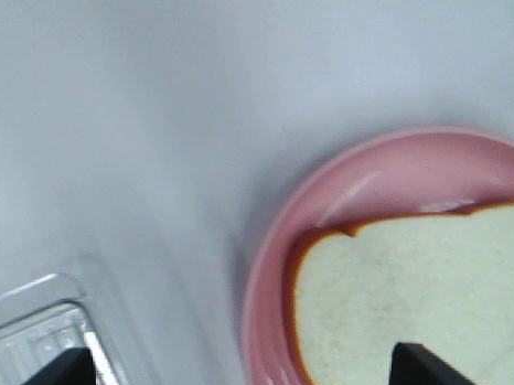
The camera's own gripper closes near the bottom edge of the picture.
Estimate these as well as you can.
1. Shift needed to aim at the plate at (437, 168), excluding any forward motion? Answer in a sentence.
The gripper is lined up with the plate once it moves 10.4 centimeters to the right and 0.7 centimeters up.
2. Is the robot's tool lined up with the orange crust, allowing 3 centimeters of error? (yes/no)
no
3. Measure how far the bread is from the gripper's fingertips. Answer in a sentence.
Right now, the bread is 18.2 centimeters from the gripper tips.
